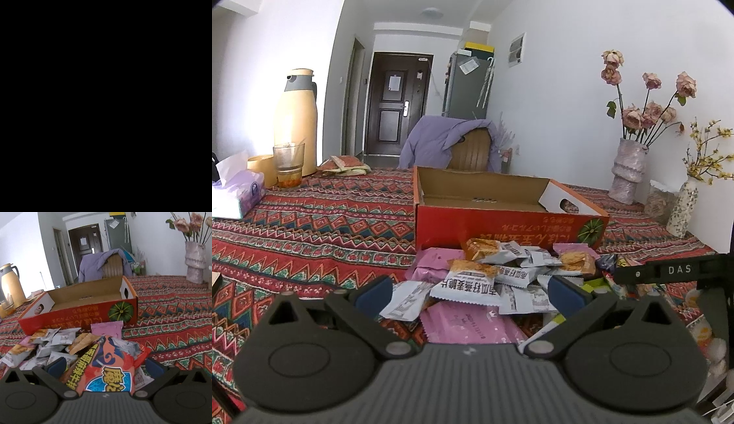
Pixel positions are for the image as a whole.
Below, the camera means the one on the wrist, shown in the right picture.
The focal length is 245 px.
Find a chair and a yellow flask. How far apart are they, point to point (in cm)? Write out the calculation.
Chair: pixel (470, 148), depth ≈ 131.0 cm
Yellow flask: pixel (297, 121), depth ≈ 49.3 cm
Gap across the image ≈ 47.4 cm
Depth gap = 131.0 - 49.3 = 81.7 cm
Straight-line distance = √(gap across the image² + depth gap²) = √(47.4² + 81.7²) = 94.5 cm
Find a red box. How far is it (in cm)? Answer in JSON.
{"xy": [506, 225], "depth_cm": 33.4}
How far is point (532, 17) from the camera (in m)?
1.66
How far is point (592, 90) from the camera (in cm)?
109.7
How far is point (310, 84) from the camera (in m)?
0.50
